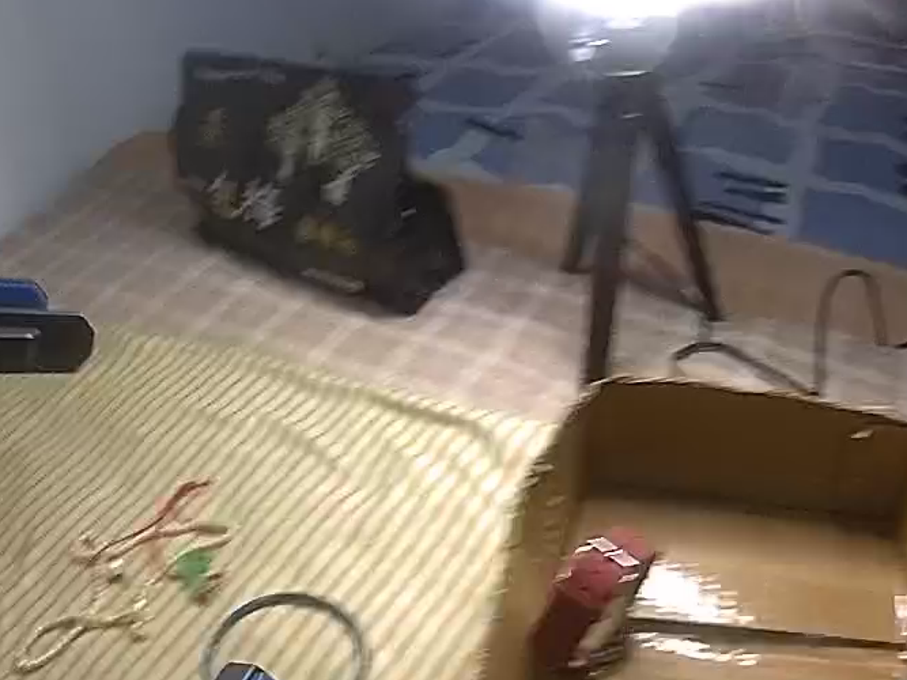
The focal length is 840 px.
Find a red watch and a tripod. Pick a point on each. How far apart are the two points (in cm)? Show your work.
Red watch: at (594, 590), depth: about 29.6 cm
Tripod: at (632, 112), depth: about 42.8 cm
Difference across the image: about 23.2 cm
Depth difference = 42.8 - 29.6 = 13.2 cm
Total distance = sqrt(difference across the image^2 + depth difference^2) = sqrt(23.2^2 + 13.2^2) = 26.7 cm
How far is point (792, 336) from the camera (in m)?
0.519
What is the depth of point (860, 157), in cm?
80.1
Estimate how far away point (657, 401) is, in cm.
38.0
